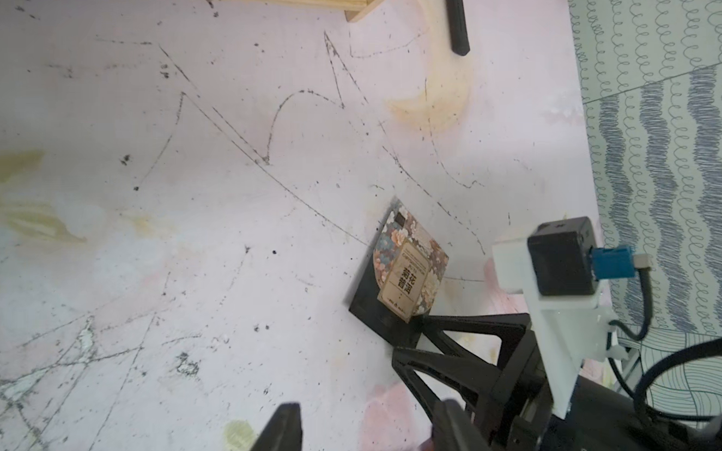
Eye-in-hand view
Q1. ok so the spot at pixel column 691, row 334 and the spot at pixel column 493, row 288, which one is further away from the camera in this shot
A1. the spot at pixel column 691, row 334

Q2. Checking: how far is the spot at pixel column 53, row 370 from my camera right now? Give it in millimetres. Roughly is fine.
A2. 160 millimetres

Q3. Can you tell how far the spot at pixel column 112, row 78 is from the camera? Give it in millimetres. Roughly is fine.
A3. 176 millimetres

Q4. The spot at pixel column 8, row 120 is how far from the spot at pixel column 493, row 288? Give it in millimetres. Roughly is fine.
A4. 360 millimetres

Q5. In this picture, how far from the camera is the spot at pixel column 340, row 189? Give it in millimetres. Roughly is fine.
A5. 255 millimetres

Q6. Is it the case that the spot at pixel column 623, row 103 is closer to the camera than the spot at pixel column 8, row 120?
A6. no

Q7. What is the direct line distance between the spot at pixel column 691, row 334 and the spot at pixel column 112, row 78? Give it in millimetres. Roughly is fine.
A7. 756 millimetres

